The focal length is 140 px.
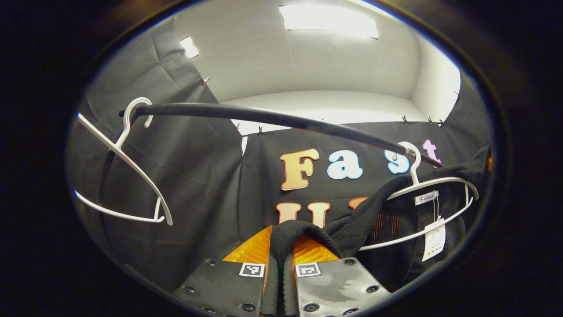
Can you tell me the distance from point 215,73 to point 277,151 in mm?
1539

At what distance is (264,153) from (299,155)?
0.290m

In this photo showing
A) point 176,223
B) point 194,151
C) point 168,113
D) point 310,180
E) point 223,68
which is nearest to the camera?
point 168,113

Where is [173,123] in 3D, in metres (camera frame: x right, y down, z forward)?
(-0.509, -0.205, 0.504)

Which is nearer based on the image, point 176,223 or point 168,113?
point 168,113

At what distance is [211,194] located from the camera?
2.338ft

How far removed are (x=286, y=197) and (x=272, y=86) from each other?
1739 mm

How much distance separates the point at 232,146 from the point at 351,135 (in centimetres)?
102.4

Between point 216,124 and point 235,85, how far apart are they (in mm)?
1249

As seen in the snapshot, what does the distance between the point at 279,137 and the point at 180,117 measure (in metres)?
0.797

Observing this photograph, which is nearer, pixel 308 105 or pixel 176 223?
pixel 176 223

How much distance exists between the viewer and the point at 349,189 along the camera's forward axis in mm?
777

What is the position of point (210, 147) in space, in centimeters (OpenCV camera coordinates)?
(-43.5, -9.9, 78.7)

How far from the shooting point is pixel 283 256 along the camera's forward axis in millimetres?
80

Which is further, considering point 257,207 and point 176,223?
point 257,207

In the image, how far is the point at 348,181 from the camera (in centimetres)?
80.4

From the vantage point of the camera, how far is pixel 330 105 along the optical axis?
1579mm

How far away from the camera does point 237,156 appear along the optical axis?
110.3 cm

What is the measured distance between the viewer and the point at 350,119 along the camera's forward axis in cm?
132.1

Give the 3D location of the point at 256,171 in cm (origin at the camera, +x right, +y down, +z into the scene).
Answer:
(-18.5, 8.2, 103.6)

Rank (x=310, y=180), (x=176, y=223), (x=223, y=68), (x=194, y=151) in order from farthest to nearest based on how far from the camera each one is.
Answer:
(x=223, y=68)
(x=310, y=180)
(x=194, y=151)
(x=176, y=223)

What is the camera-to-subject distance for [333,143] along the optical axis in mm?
982

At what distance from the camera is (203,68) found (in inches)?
48.91
